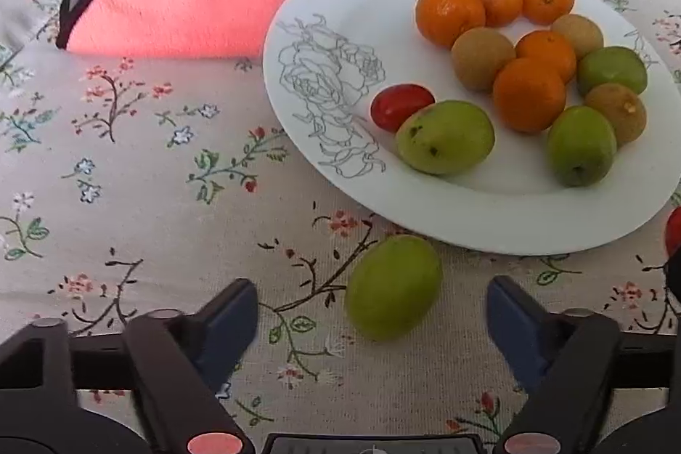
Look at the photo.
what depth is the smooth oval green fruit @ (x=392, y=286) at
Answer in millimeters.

About 163 millimeters.

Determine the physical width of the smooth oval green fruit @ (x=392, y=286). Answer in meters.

It's about 0.036 meters across.

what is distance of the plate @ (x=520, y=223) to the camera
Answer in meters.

That's 0.191 meters.

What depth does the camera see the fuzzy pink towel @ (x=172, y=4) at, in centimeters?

Roughly 25.5 centimeters.

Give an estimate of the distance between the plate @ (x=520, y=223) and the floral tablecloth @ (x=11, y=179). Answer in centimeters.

I'd say 21.5 centimeters.

